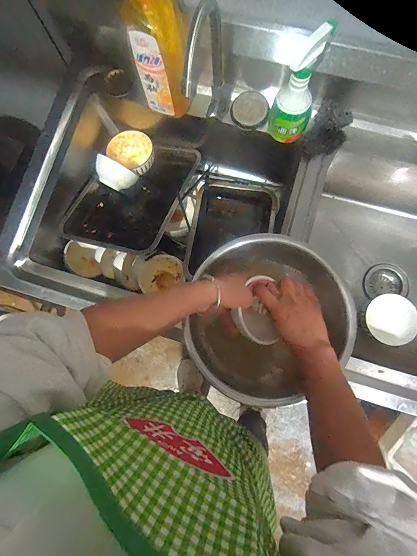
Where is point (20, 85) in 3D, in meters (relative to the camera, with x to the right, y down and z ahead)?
(-0.681, -0.697, 1.106)

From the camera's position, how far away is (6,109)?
1.141 metres

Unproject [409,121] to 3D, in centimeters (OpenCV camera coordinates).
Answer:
(39.4, -30.6, 59.9)

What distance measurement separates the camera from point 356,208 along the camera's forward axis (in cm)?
84.5

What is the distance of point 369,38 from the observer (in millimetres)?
506

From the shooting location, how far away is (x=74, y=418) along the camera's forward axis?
0.719 ft

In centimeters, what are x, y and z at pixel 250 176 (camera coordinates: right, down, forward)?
(11.2, -27.1, 81.6)

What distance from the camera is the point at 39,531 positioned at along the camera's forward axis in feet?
0.551

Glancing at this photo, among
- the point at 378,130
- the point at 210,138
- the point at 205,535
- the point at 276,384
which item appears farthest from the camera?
the point at 210,138

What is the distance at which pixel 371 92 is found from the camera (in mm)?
575

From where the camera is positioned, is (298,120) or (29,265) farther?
(29,265)

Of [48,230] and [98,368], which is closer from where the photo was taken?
[98,368]

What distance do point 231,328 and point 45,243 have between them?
1.539ft

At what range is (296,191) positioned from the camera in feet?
2.039

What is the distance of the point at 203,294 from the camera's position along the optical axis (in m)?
0.420

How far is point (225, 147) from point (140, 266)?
1.267ft

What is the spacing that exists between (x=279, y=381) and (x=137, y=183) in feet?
1.967

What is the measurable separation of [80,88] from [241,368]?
0.691 meters

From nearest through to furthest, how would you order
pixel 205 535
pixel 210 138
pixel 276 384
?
pixel 205 535 < pixel 276 384 < pixel 210 138

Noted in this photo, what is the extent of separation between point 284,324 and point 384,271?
18.67 inches

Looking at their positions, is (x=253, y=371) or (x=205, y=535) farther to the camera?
(x=253, y=371)

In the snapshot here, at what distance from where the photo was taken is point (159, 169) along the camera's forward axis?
808 millimetres

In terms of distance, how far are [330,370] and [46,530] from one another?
33.8cm
